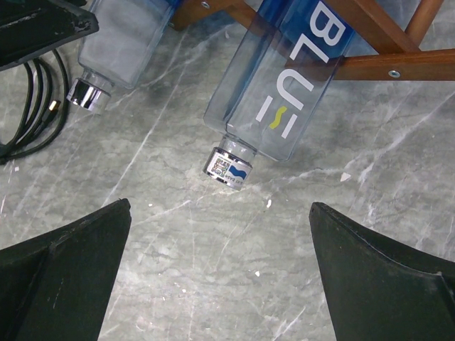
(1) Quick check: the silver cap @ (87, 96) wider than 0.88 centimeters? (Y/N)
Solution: Y
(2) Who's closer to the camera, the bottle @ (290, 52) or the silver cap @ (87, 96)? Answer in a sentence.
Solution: The bottle @ (290, 52) and the silver cap @ (87, 96) differ in depth, and the closer of them is the bottle.
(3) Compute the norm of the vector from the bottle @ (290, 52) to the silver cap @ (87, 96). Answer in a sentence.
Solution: The vector from the bottle @ (290, 52) to the silver cap @ (87, 96) has a length of 18.3 centimeters.
